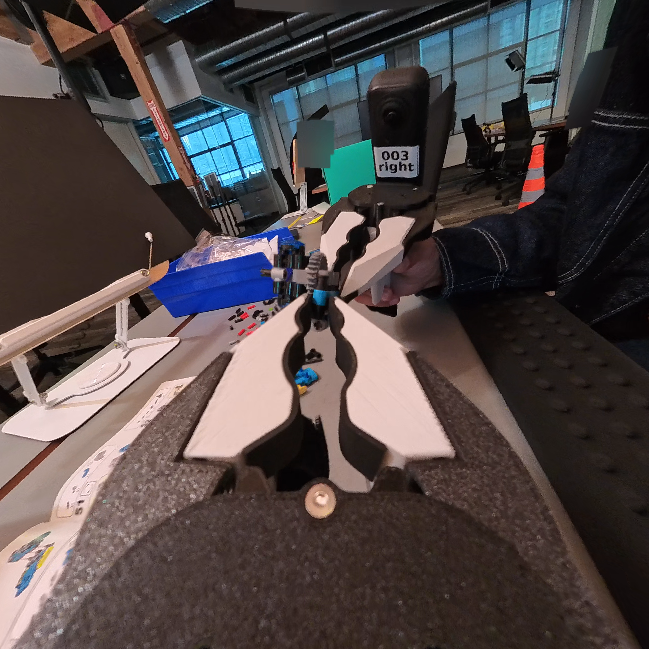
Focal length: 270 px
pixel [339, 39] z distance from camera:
4420 mm
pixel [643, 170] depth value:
227 mm
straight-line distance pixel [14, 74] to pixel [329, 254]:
5486 mm
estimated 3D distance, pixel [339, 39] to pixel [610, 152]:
6132 mm
